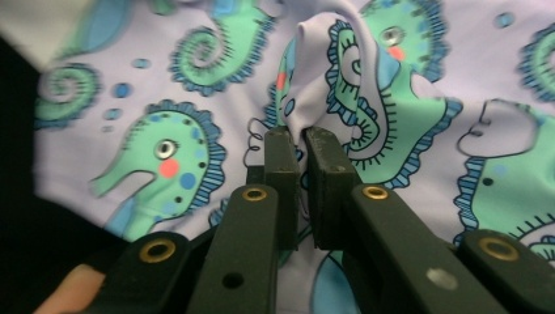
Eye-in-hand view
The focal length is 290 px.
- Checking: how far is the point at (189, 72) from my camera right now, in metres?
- 0.124 metres
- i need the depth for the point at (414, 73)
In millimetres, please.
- 107 millimetres
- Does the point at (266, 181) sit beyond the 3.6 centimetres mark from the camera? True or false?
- true
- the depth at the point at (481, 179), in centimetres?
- 9.6 centimetres
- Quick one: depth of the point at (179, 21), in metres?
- 0.140 metres
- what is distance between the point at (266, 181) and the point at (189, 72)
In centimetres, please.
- 7.2 centimetres
